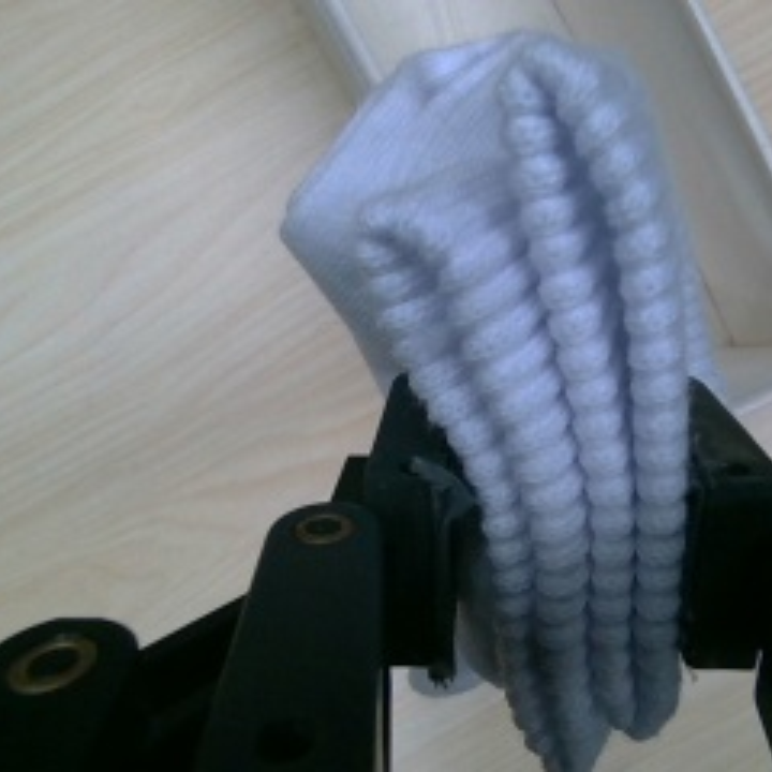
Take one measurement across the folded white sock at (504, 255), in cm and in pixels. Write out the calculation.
Physical size ≈ 8.2 cm
Edges: (412, 60), (674, 612)
Apparent size = √((674 − 412)² + (612 − 60)²) = 611 px
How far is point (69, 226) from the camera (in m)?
0.312
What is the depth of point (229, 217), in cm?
31.6
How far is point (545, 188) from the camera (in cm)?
7.7
